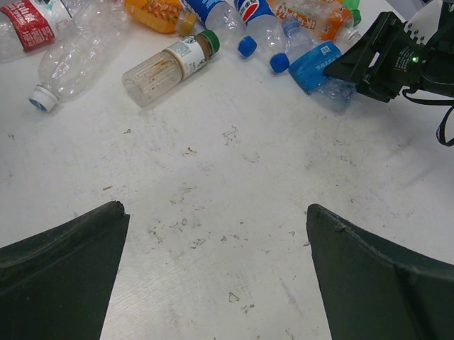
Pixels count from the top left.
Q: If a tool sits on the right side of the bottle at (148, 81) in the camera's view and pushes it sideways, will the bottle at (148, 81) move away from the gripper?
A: yes
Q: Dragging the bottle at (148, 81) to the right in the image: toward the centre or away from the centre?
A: toward the centre
